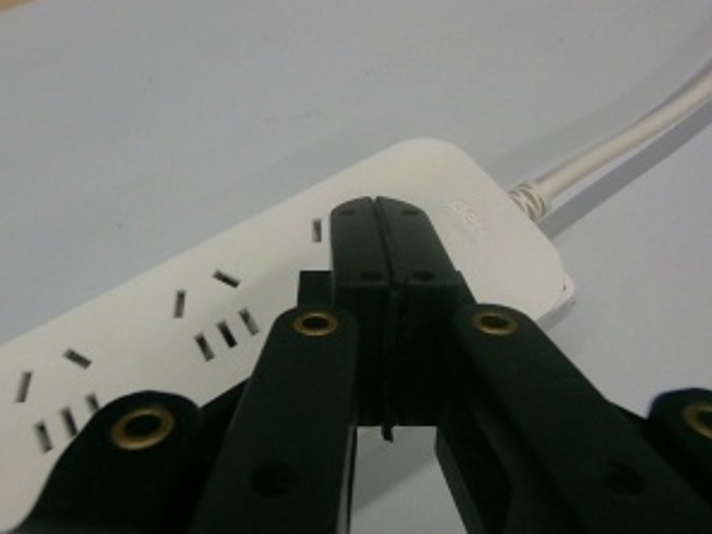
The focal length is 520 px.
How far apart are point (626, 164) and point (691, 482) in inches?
6.83

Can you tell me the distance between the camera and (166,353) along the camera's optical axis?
13.4 centimetres

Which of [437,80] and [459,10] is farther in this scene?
[459,10]

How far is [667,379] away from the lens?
0.538 ft

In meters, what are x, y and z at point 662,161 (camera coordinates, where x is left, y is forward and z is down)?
(-0.119, 0.205, -0.041)

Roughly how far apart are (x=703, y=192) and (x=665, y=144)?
0.024 meters

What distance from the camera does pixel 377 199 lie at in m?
0.117

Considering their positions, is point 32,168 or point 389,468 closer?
point 389,468

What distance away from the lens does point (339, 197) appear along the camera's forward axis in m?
0.159

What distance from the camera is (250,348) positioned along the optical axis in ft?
0.445

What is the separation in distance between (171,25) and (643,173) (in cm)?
21.7

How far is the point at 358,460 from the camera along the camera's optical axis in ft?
0.495

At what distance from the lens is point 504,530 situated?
65 millimetres

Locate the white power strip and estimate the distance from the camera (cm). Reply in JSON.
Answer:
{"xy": [188, 341], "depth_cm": 13.6}

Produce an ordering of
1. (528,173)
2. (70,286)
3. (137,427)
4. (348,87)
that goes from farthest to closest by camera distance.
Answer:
1. (348,87)
2. (528,173)
3. (70,286)
4. (137,427)

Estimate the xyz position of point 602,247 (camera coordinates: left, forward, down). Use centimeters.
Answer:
(-8.7, 18.6, -0.7)

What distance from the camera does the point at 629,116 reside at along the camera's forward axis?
0.711 feet
